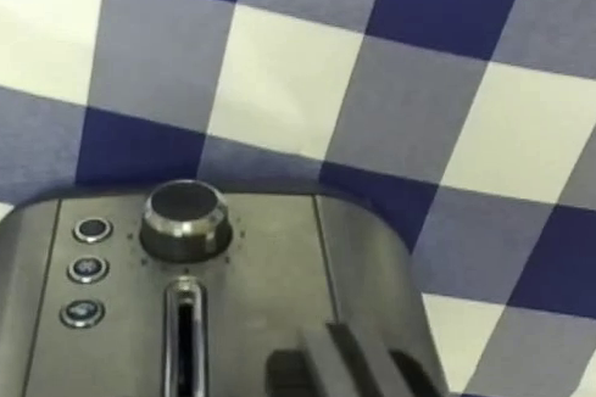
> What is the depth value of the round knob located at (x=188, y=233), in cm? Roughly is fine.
24 cm
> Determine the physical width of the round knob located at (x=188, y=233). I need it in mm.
24 mm
